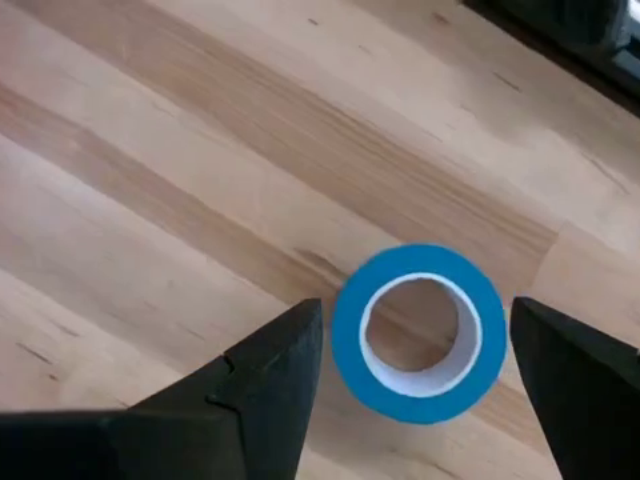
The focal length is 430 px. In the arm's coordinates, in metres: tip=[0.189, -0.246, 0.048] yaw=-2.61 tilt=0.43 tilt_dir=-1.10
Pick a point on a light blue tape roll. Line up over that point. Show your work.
Light blue tape roll: at (418, 332)
Going straight down, the gripper lands at: (405, 298)
Gap right in the image ≈ 0.005 m
Gap up in the image ≈ -0.013 m
Image right, in the arm's axes = (cos(yaw), sin(yaw)) = (cos(-2.61), sin(-2.61)) = (-0.862, -0.507)
Image up, in the arm's axes = (-sin(yaw), cos(yaw)) = (0.507, -0.862)
Move = gap right * image right + gap up * image up = 0.005 * (-0.862, -0.507) + (-0.013) * (0.507, -0.862) = (-0.011, 0.009) m
New position = tip + move = (0.189, -0.246) + (-0.011, 0.009) = (0.178, -0.237) m
Distance to move = sqrt((-0.011)^2 + 0.009^2) = 0.014 m
Lined up already (within 0.02 m)? 0.014 < 0.02, so yes
